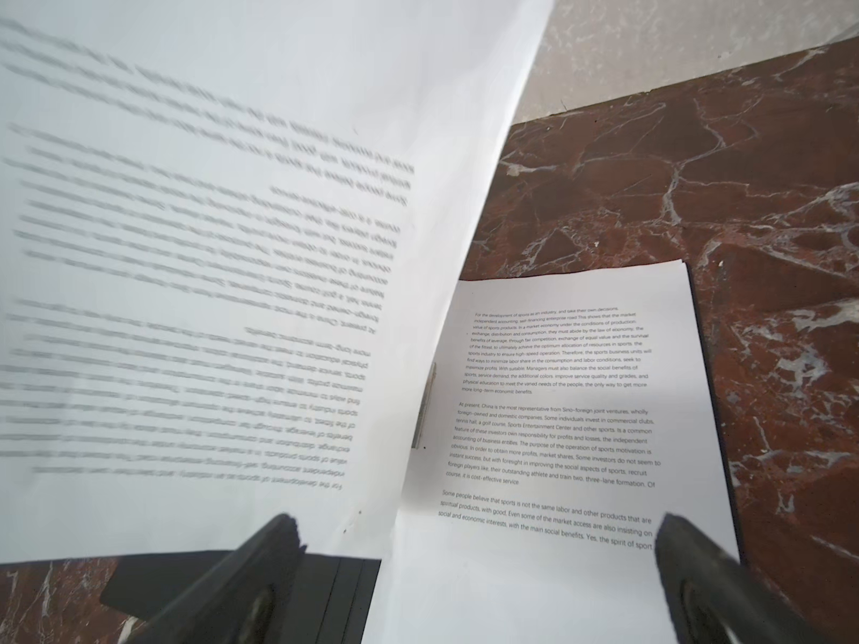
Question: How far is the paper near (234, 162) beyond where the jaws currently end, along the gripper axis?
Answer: approximately 0.085 m

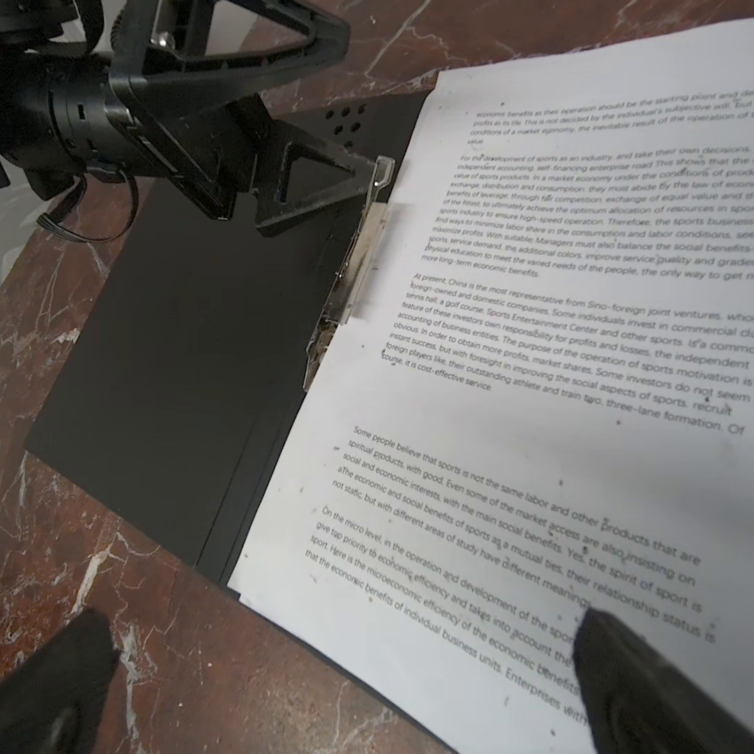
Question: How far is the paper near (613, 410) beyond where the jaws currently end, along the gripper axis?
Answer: approximately 0.091 m

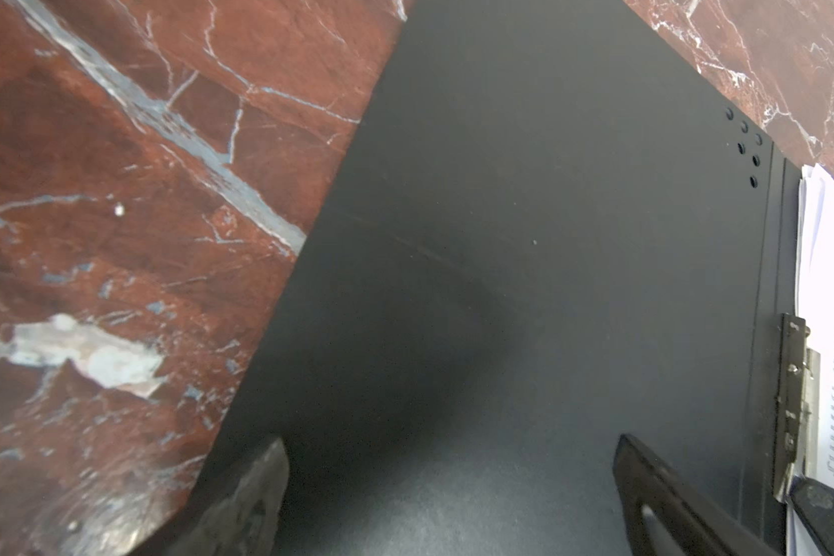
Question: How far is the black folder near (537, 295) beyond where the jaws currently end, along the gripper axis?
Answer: approximately 0.057 m

